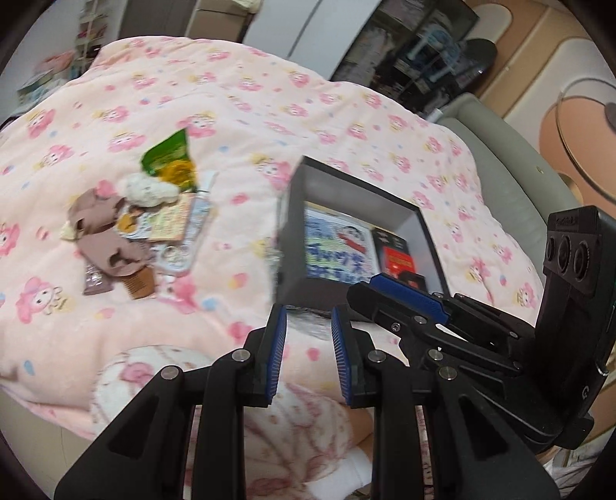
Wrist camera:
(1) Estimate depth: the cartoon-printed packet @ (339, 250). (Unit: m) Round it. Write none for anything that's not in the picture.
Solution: roughly 0.40m
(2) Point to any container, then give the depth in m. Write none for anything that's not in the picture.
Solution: (293, 231), 0.33m
